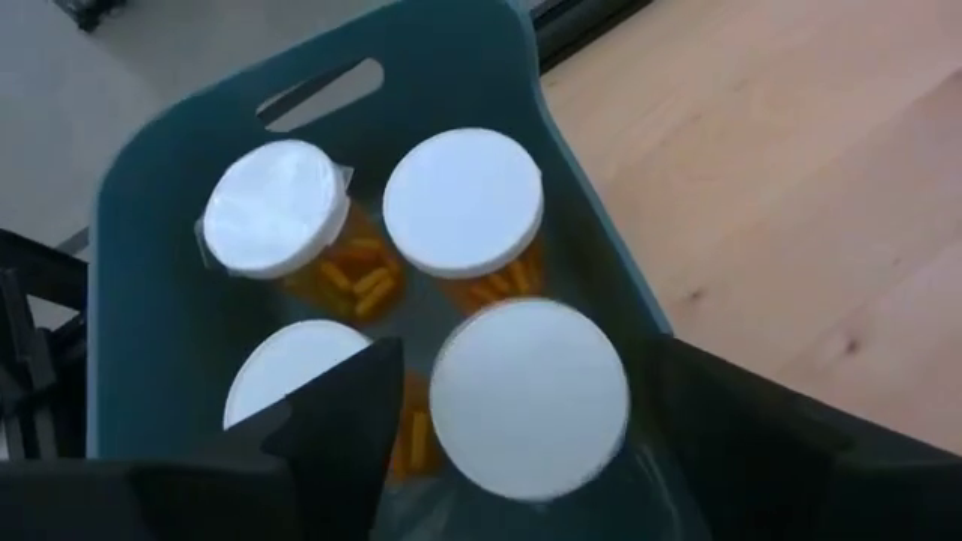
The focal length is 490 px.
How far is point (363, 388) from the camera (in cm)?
8.1
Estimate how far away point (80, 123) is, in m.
1.621
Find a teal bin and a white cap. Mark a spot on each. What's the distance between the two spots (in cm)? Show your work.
Teal bin: pixel (182, 317), depth: about 15.5 cm
White cap: pixel (462, 193), depth: about 13.1 cm
Gap across the image: about 9.7 cm
Depth gap = 15.5 - 13.1 = 2.4 cm
Total distance = sqrt(gap across the image^2 + depth gap^2) = sqrt(9.7^2 + 2.4^2) = 10.0 cm
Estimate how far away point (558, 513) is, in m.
0.158
